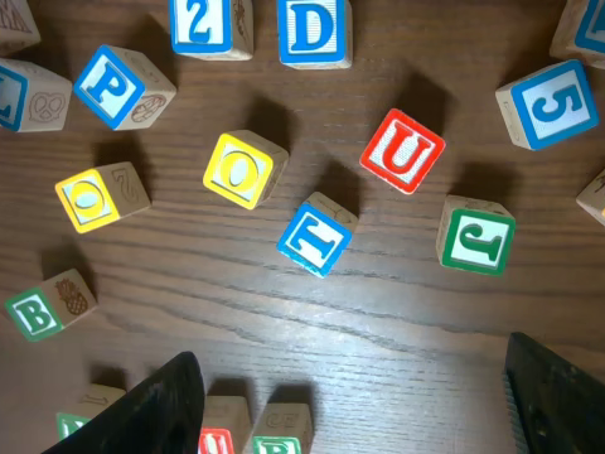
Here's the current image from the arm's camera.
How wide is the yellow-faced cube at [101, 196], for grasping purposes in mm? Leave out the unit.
29
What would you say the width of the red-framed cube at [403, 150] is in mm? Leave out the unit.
30
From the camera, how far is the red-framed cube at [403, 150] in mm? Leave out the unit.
189
